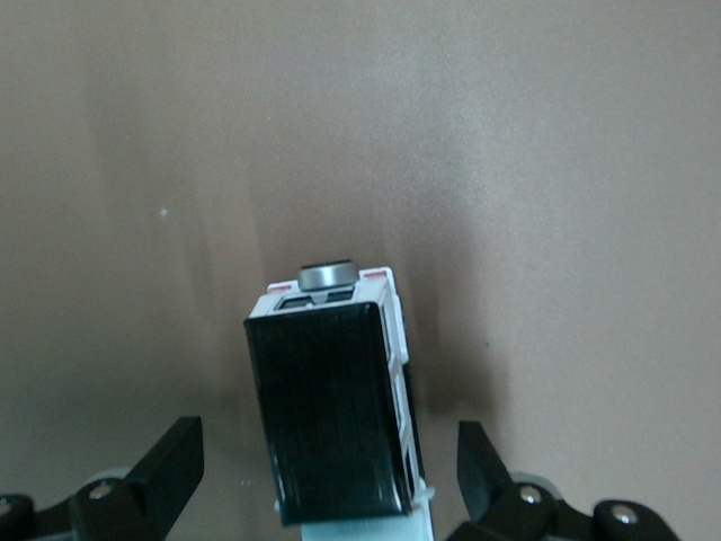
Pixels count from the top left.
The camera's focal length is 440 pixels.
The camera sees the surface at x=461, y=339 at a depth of 17.8 cm.
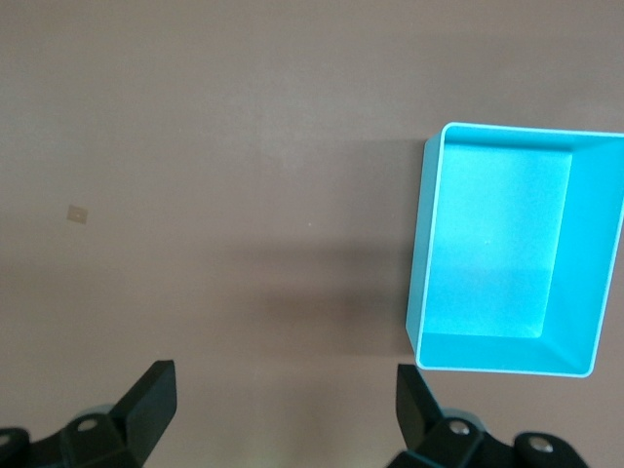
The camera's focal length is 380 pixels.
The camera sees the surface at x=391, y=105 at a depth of 54.1 cm.
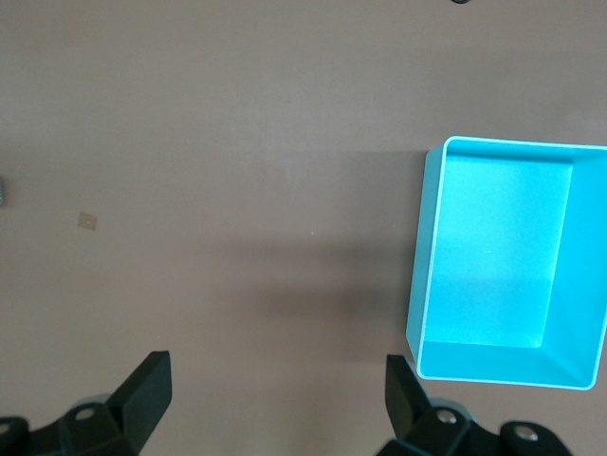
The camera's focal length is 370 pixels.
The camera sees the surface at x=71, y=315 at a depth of 59.3 cm.
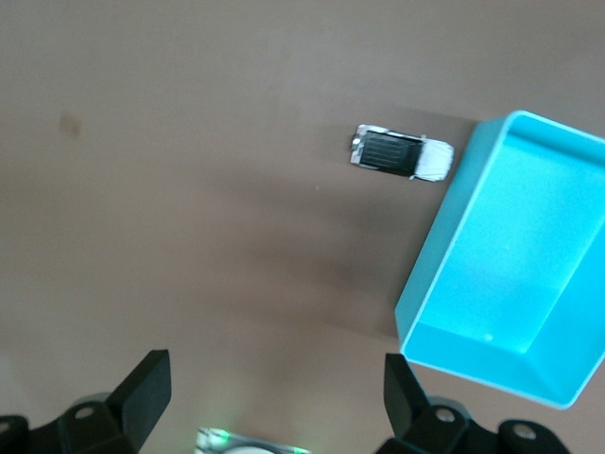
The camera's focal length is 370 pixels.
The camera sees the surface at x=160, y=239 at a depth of 54.0 cm.
